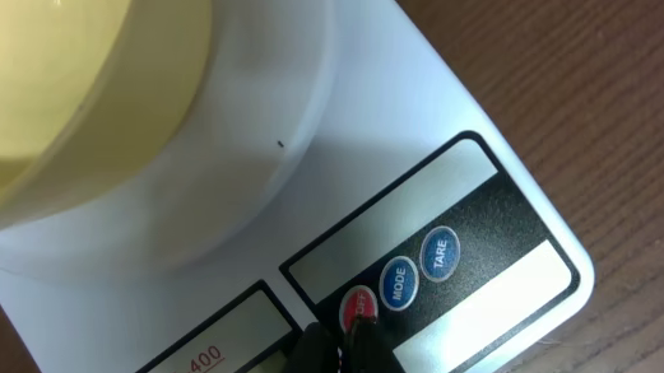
The distance between the camera and the point at [332, 241] comes out to 11.7 cm.
The distance of the point at [256, 41] from the point at [49, 63] is about 5.7 cm.
The point at [333, 264] lies at a distance from the point at [10, 299] of about 9.9 cm.
The distance between the lens and the point at [49, 63] is 11.3 cm.
The estimated depth of the point at [333, 264] from the camera is 11.7 cm.
The point at [256, 41] sits 10.7 cm from the camera.
Along the camera's viewing axis, the point at [370, 299] is 11.7 cm out.
